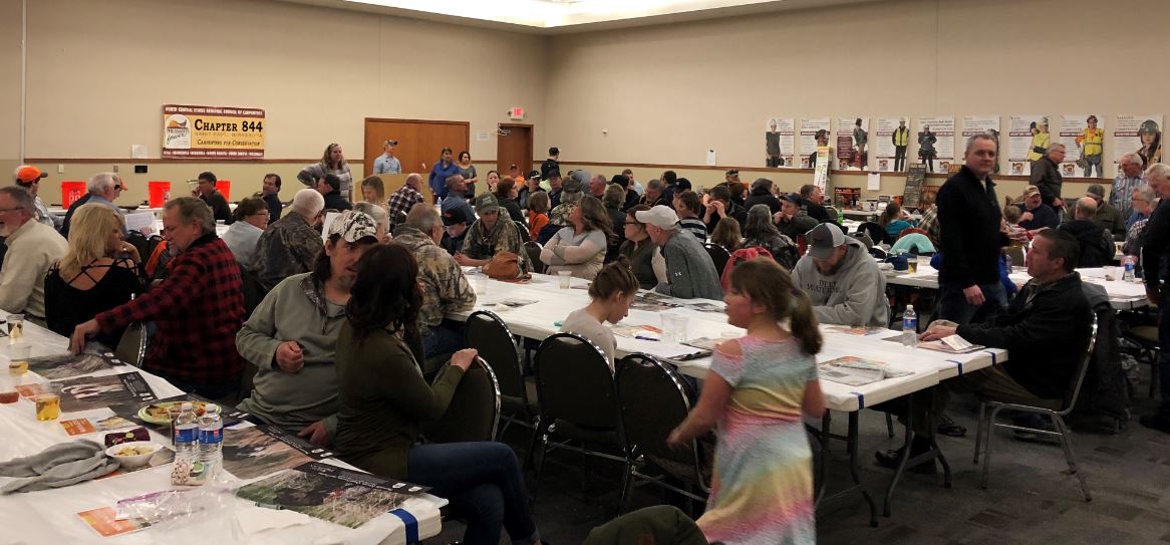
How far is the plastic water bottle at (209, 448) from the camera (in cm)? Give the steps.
Opposite edges: (211, 404), (211, 482)
Physical span ≈ 20.6 cm
Span in pixels = 482 − 404 = 78 px
Focal length ≈ 990 px
Distance from the camera = focal length × physical span ÷ span in pixels = 990 × 20.6 ÷ 78 = 261.5 cm
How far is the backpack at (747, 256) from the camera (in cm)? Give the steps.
Opposite edges: (720, 282), (767, 250)
Physical span ≈ 35.8 cm
Span in pixels = √((767 − 720)² + (282 − 250)²) = 57 px
Distance from the camera = focal length × physical span ÷ span in pixels = 990 × 35.8 ÷ 57 = 621.8 cm
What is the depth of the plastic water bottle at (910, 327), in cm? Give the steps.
Opposite edges: (910, 304), (909, 345)
Physical span ≈ 19.8 cm
Span in pixels = √((910 − 909)² + (345 − 304)²) = 41 px
Distance from the camera = focal length × physical span ÷ span in pixels = 990 × 19.8 ÷ 41 = 478.1 cm
